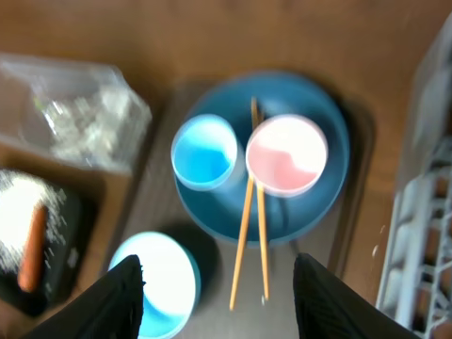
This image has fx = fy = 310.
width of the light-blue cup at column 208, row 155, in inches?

approx. 3.1 inches

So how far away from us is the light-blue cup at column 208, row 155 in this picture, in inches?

approx. 13.6 inches

